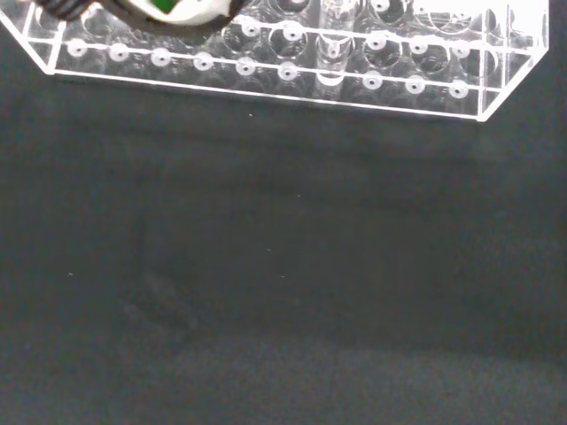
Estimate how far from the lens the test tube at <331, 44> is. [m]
0.264 metres
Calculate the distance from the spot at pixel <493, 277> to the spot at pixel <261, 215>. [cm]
12.5 centimetres
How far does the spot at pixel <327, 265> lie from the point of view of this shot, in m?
0.283 metres
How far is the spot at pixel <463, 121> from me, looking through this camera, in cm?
30.4 centimetres
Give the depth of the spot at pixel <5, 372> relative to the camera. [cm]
26.8 centimetres
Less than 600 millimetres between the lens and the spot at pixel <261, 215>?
Yes
